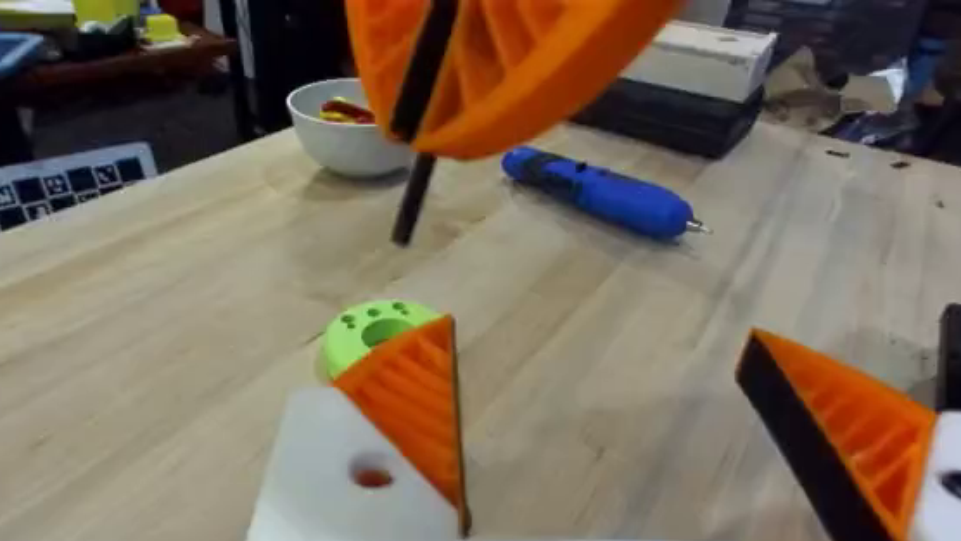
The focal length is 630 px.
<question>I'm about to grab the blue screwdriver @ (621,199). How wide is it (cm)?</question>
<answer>4.2 cm</answer>
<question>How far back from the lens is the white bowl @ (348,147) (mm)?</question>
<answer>614 mm</answer>
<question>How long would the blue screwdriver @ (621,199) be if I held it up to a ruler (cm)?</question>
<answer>21.9 cm</answer>
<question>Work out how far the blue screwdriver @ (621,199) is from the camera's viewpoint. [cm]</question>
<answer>58.7 cm</answer>
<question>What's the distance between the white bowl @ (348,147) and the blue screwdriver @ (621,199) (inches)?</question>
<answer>10.5 in</answer>
